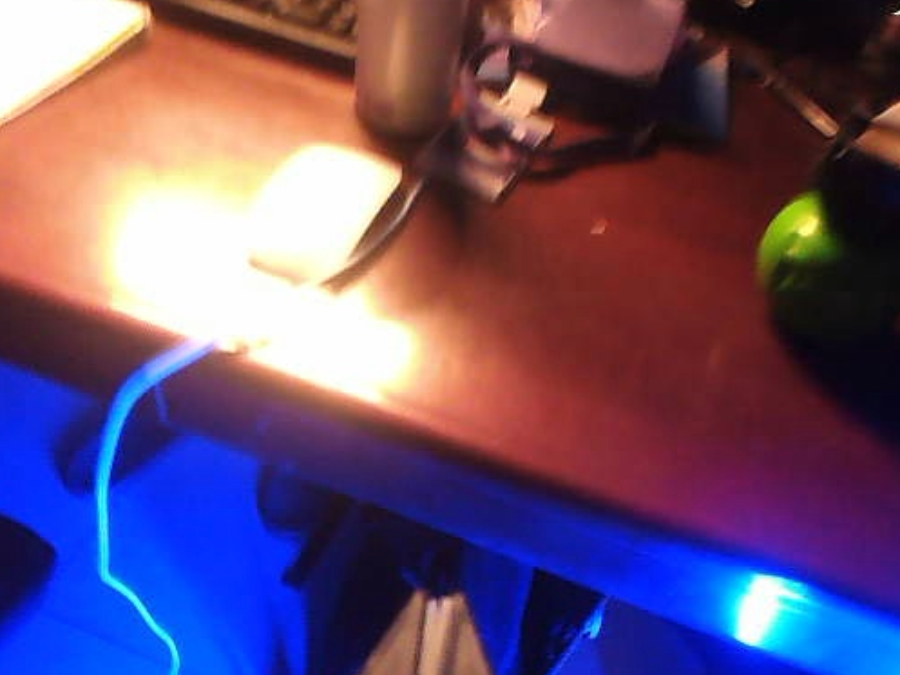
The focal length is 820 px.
The lateral shift required before the jaws line up with the cap located at (882, 180) is 17.8 centimeters to the right.
The forward distance from the fingertips along the gripper's pointing direction to the cap located at (882, 180) is 30.1 centimeters.
